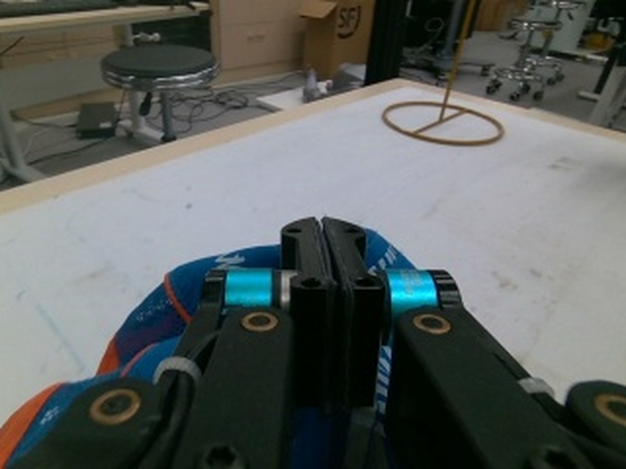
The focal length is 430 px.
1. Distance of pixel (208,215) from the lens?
362 millimeters
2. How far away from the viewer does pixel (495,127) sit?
597 millimeters
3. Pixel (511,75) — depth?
3235 millimeters
